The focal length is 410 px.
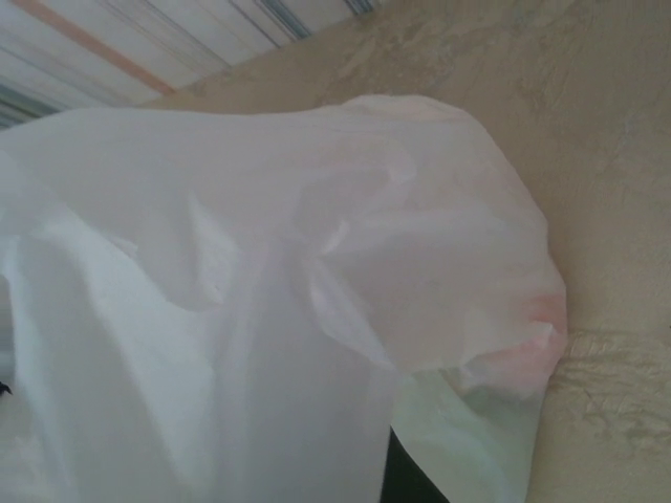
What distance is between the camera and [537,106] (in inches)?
11.64

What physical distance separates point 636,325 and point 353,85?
307 millimetres

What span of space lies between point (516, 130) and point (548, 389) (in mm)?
180

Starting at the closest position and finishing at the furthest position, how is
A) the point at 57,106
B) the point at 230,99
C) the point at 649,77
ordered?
1. the point at 649,77
2. the point at 230,99
3. the point at 57,106

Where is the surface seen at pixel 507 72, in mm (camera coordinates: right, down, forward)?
(134, -135, 315)

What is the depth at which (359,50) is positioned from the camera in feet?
1.35

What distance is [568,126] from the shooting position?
0.28 meters

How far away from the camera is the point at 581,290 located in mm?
254

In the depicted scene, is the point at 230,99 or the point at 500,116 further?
the point at 230,99

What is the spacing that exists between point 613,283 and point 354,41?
323 mm

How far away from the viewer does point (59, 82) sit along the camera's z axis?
2.080 ft

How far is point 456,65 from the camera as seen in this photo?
0.34 m

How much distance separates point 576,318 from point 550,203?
0.08m

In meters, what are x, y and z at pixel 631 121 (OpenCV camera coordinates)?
(0.189, -0.081, 0.259)

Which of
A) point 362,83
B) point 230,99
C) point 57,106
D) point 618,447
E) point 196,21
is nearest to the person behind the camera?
point 618,447

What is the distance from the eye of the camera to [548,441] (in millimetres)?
246

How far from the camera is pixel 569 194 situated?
27.0cm

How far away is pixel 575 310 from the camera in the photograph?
0.833 feet

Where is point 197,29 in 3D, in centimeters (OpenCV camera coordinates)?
(-15.8, -25.7, 48.0)

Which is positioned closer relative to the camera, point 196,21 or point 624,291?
point 624,291

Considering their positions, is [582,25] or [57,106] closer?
[582,25]

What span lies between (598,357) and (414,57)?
11.09 inches

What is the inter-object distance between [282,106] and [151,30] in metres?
0.20
